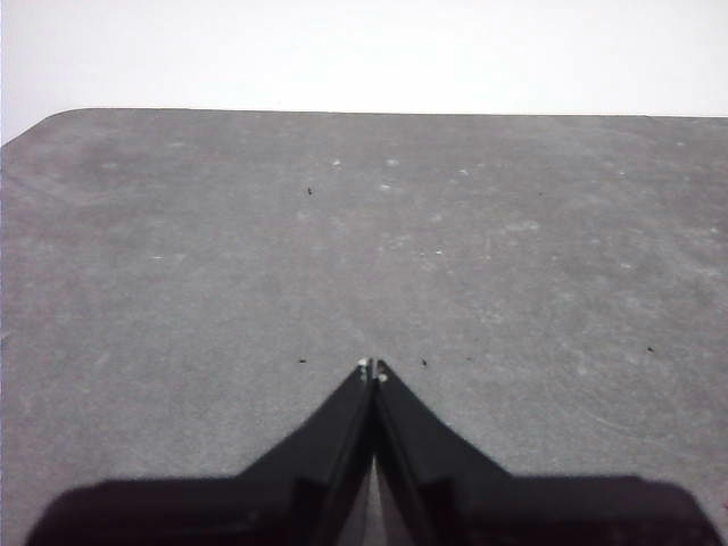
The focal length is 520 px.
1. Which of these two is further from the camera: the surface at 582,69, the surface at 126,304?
The surface at 582,69, by depth.
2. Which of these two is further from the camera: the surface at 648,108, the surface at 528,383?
The surface at 648,108, by depth.
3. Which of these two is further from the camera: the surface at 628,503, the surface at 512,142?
The surface at 512,142, by depth.
